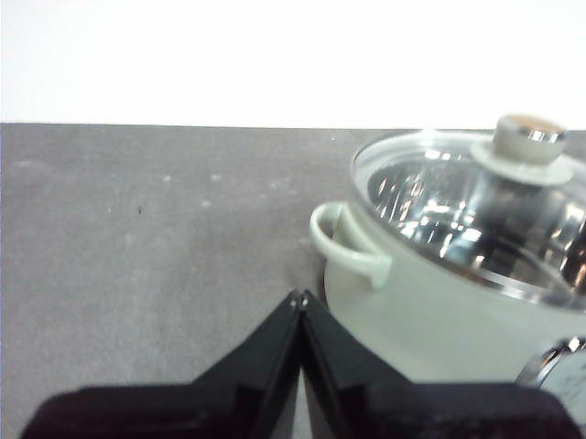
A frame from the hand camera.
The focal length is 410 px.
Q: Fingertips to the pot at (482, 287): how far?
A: About 0.14 meters
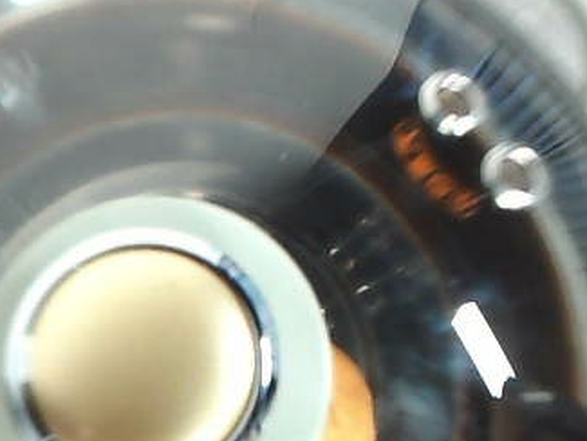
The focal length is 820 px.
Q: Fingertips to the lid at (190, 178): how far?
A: About 0.16 meters
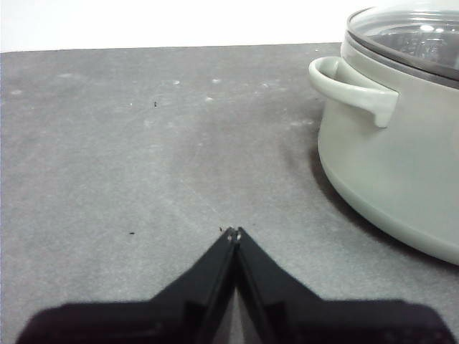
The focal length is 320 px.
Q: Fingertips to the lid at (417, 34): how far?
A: About 0.31 meters
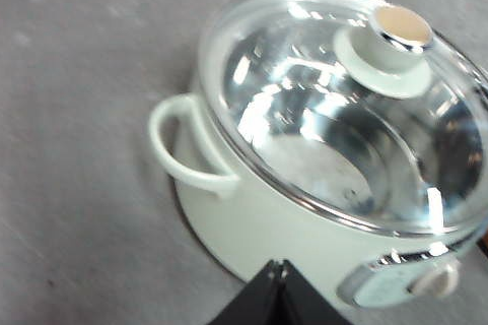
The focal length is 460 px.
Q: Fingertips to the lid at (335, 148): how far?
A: About 0.33 meters
